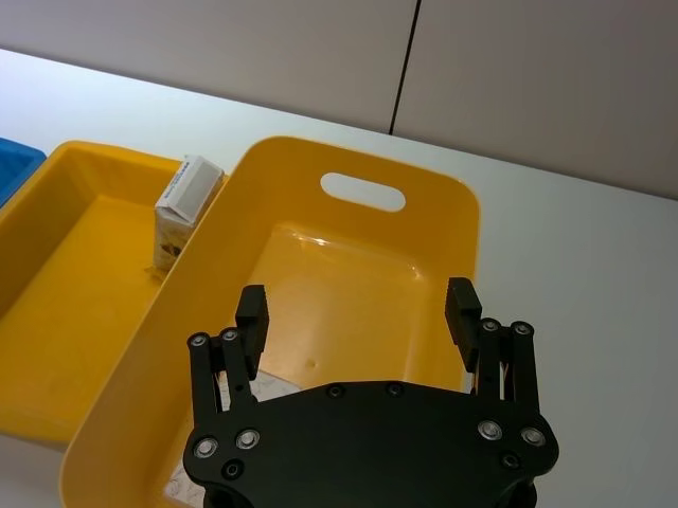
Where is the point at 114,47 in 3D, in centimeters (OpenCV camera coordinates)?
(-29.6, -27.1, 54.1)

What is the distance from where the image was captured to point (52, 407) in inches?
13.21

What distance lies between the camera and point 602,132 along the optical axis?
1.482 feet

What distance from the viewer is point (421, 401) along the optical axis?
0.12 metres

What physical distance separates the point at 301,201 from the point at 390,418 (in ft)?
1.02

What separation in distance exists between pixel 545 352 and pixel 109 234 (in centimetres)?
44.4

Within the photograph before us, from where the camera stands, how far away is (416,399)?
11.9 cm

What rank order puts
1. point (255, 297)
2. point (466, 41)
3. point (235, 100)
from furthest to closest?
point (235, 100) > point (466, 41) > point (255, 297)

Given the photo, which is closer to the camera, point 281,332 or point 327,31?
point 281,332

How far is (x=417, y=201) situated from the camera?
1.188ft

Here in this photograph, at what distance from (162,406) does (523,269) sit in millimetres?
366

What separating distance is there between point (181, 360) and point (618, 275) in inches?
17.53

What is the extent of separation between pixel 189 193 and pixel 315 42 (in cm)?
25.2

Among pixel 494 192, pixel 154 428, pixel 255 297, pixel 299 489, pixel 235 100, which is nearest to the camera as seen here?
pixel 299 489

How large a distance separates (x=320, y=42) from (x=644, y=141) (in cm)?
36.9

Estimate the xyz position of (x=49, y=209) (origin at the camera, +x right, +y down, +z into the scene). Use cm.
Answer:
(-27.2, -4.1, 38.5)

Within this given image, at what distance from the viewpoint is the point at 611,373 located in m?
0.39

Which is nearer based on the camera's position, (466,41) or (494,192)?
(466,41)

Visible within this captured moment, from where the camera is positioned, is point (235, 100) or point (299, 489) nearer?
point (299, 489)

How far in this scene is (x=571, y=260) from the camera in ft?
1.48

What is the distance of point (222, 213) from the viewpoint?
0.33m

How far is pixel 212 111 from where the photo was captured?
53.4 cm

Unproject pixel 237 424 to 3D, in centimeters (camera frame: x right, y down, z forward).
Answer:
(-2.9, 4.8, 11.5)
